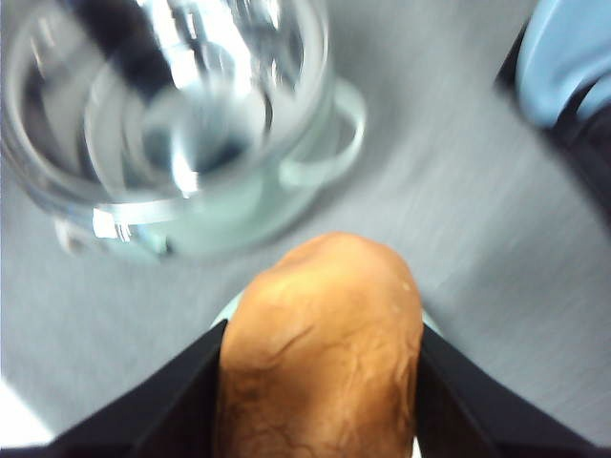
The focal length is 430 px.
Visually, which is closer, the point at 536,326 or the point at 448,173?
the point at 536,326

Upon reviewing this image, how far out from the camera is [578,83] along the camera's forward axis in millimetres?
352

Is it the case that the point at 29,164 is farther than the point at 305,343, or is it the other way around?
the point at 29,164

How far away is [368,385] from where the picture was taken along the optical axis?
90 mm

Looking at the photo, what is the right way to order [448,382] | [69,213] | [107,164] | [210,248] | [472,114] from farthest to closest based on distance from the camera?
[472,114]
[107,164]
[210,248]
[69,213]
[448,382]

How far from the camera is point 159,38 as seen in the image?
37.5 centimetres

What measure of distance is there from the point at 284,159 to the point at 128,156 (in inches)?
6.96

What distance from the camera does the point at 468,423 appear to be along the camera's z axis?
7.5cm

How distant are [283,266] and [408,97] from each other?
0.342 metres

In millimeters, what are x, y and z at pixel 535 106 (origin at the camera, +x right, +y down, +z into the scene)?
(178, -98, 350)

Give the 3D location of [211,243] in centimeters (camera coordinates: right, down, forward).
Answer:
(-7.6, 1.2, 32.1)

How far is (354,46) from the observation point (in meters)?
0.426

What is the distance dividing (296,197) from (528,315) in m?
0.208

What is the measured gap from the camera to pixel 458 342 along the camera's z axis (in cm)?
34.5

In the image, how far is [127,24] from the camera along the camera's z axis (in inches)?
14.22

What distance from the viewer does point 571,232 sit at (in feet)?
1.189

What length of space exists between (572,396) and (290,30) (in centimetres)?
34.5

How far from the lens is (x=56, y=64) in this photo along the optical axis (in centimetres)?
33.5

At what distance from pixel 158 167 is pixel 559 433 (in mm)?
357

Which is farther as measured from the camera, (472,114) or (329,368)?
(472,114)

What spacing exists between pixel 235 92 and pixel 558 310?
1.074ft

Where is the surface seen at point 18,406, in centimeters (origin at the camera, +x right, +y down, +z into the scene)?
(-24.5, 14.9, 35.7)

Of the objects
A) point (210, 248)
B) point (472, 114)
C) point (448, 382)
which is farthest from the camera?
point (472, 114)
